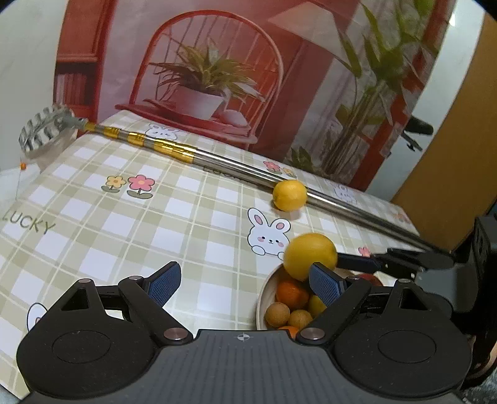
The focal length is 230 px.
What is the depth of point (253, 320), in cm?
22.8
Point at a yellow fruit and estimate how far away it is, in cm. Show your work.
Position in the image: (307, 249)
Endpoints: (283, 265), (334, 245)
Size in the image = √((334 - 283)² + (265 - 245)²) = 55 px
Real size ≈ 5.9 cm
Depth = focal length · real size / size in the image = 230 · 5.9 / 55 = 24.7 cm
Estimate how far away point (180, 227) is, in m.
0.292
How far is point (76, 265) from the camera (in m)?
0.193
